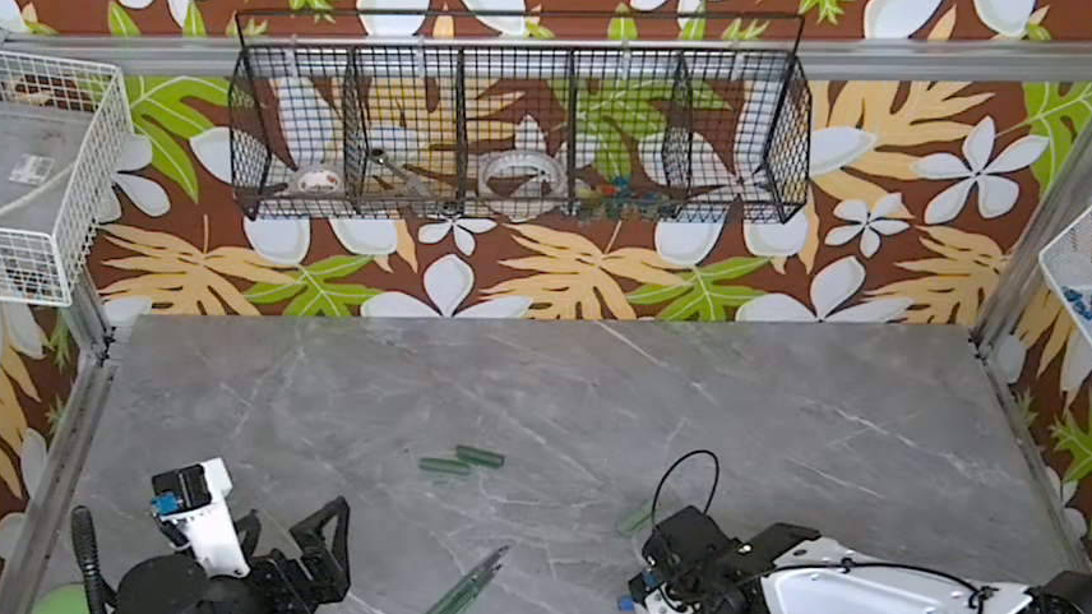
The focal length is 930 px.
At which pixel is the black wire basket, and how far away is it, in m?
(357, 123), 0.987 m
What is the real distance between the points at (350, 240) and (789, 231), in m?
0.542
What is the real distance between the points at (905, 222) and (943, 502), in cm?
34.2
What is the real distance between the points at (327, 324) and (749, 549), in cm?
72.7
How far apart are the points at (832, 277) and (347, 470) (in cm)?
66.1
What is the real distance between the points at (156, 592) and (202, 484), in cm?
11.1
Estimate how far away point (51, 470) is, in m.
1.151
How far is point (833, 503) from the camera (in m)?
1.070
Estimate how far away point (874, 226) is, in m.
1.145
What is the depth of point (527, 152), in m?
1.006
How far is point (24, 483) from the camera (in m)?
1.105
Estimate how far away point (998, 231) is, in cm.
114.4
